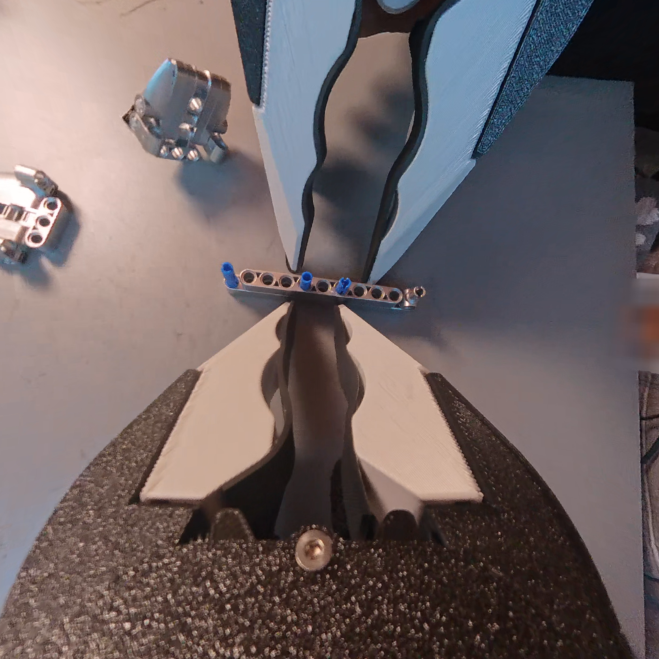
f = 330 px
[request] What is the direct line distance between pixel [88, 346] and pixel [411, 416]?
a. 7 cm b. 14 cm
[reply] b
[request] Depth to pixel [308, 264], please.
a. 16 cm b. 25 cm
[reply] a
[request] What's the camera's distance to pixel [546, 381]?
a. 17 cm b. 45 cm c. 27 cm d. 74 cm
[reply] a
